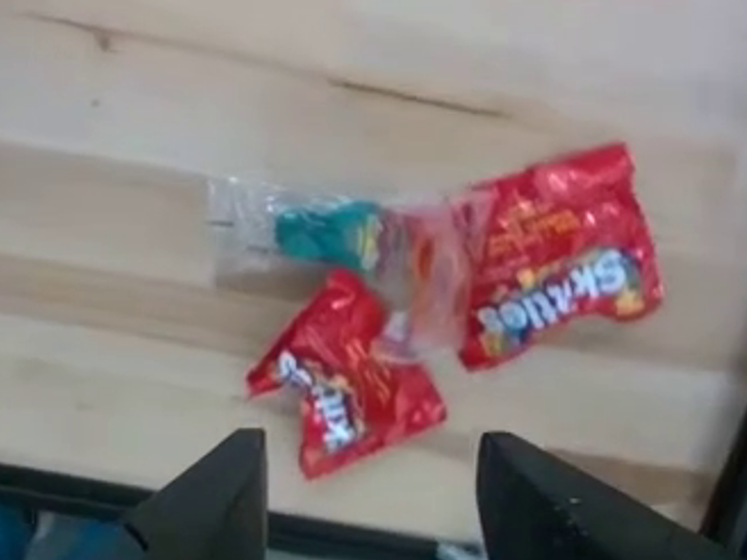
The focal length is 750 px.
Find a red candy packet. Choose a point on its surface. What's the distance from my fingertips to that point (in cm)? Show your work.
Where the fingertips would meet: at (393, 472), depth ≈ 10.9 cm
Red candy packet: at (374, 399), depth ≈ 29.1 cm
Ahead = object depth - fingertip depth = 29.1 - 10.9 = 18.2 cm
Right of the fingertips ≈ 1.0 cm
Down from the fingertips ≈ 0.3 cm
Total distance = √(ahead² + right² + down²) = √(18.2² + 1.0² + 0.3²) = 18.2 cm
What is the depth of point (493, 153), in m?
0.268
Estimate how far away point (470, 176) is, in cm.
27.1
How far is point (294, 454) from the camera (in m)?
0.318
